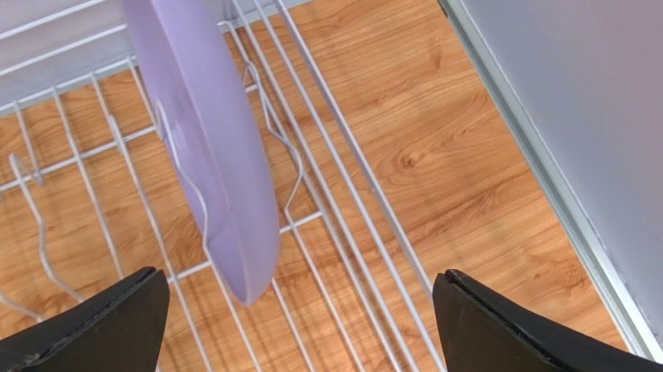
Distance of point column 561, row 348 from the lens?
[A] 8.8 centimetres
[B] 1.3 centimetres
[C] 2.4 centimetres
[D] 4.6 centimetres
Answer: [A]
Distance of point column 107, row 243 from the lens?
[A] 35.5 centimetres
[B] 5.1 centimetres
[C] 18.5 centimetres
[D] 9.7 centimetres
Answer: [A]
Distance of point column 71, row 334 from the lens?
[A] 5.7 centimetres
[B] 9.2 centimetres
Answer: [B]
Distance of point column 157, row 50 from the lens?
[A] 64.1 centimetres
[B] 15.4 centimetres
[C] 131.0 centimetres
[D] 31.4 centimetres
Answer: [D]
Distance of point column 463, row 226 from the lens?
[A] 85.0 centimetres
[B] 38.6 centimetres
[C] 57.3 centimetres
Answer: [B]
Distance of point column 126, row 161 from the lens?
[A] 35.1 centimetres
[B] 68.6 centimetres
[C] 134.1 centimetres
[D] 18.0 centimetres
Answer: [A]
